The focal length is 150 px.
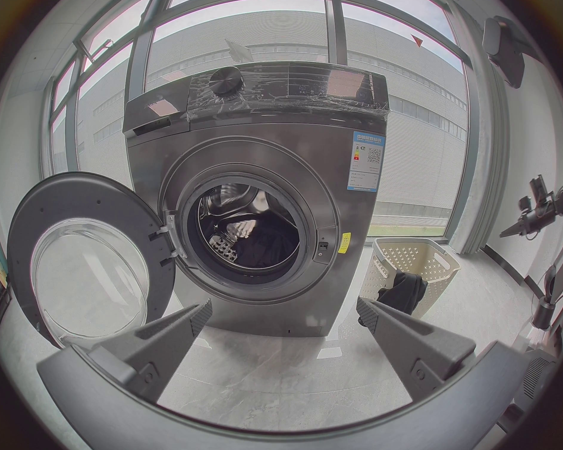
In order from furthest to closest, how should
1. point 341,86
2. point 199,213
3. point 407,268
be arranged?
1. point 407,268
2. point 199,213
3. point 341,86

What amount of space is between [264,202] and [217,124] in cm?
36.1

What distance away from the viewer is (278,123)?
0.773ft

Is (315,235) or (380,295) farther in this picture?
(380,295)

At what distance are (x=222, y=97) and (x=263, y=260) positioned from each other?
455 millimetres

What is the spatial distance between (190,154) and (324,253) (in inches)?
14.40

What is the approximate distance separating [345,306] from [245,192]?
0.711m

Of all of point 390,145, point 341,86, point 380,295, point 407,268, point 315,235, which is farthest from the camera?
point 390,145

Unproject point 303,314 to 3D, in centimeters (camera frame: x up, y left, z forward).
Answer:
(-29.5, -7.4, 46.2)

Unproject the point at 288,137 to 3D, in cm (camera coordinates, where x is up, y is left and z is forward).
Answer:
(15.3, -1.3, 24.6)

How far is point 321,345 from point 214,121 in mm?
785

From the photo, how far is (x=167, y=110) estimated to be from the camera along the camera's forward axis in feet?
0.711

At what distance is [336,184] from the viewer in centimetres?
27.8

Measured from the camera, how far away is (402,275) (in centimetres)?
39.2

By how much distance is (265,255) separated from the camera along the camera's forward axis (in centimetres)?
51.7

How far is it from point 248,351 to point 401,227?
1.478 metres

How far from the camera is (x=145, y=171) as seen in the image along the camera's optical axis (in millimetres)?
284

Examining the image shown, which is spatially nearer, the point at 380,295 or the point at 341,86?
the point at 341,86

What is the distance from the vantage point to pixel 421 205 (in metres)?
1.082

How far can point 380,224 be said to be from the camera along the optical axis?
1.183m

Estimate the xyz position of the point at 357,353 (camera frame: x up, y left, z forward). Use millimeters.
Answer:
(-514, -303, 465)

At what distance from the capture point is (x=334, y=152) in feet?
0.827
